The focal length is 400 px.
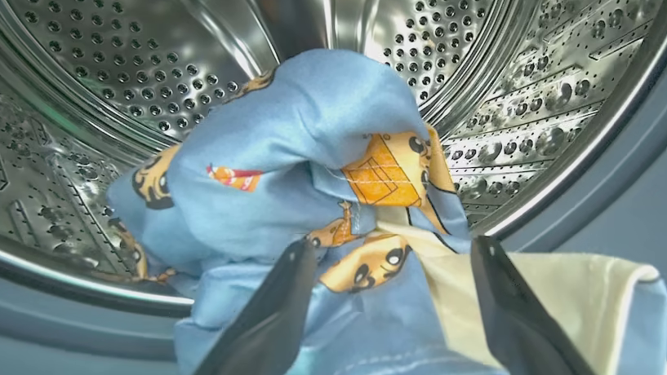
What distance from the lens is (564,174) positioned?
0.171 metres

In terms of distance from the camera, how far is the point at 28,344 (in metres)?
0.135

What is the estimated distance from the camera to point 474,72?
1.270ft

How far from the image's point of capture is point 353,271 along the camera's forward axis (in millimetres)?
148

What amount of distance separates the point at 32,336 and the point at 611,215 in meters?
0.202

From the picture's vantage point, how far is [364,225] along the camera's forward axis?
179mm

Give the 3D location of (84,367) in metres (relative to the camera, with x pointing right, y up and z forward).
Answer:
(-0.076, -0.056, 0.137)

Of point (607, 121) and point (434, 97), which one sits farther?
point (434, 97)

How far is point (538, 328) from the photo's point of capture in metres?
0.067

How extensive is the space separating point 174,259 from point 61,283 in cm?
4.0

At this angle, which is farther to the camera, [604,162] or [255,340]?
[604,162]

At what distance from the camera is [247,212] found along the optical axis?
0.156m

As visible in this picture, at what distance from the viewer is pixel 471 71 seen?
387 mm

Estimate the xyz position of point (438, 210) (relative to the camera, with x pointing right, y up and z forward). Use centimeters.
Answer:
(5.3, -1.2, 19.5)

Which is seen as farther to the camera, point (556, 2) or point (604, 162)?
point (556, 2)

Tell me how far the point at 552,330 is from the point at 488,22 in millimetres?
371

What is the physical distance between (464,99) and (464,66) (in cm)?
3.3
